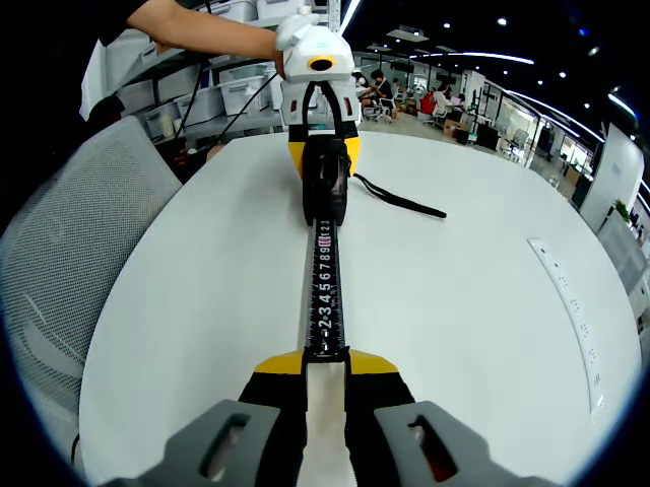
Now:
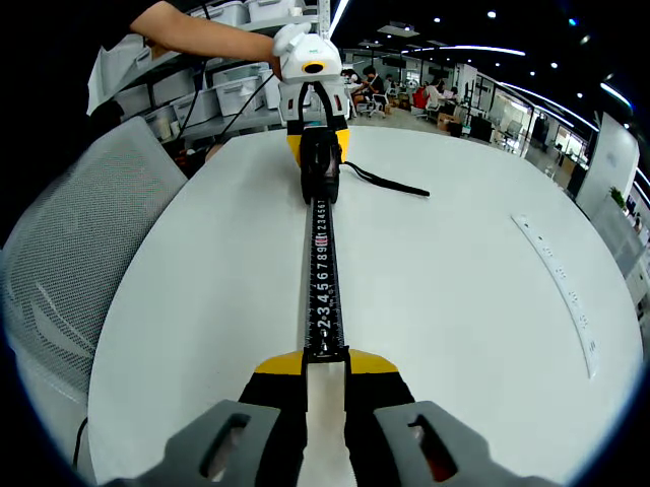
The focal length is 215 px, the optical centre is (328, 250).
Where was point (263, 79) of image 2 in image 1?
[268, 78]
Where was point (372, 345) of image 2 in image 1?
hidden
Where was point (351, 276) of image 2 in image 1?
[358, 321]
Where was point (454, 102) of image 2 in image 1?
[461, 109]
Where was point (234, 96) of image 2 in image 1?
[238, 96]
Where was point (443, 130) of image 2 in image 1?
[449, 137]
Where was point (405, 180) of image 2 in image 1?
[419, 198]
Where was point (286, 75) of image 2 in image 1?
[290, 72]
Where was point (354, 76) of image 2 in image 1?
[362, 80]
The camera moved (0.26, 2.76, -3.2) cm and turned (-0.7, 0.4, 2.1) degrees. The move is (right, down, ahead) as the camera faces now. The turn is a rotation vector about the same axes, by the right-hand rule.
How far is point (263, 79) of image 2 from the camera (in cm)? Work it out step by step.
Same point in image 1: (268, 78)
Lens distortion: too large to triangulate
Depth ≈ 91.0 cm
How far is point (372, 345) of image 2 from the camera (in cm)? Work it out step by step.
Same point in image 1: hidden, so can't triangulate
Depth ≈ 14.3 cm
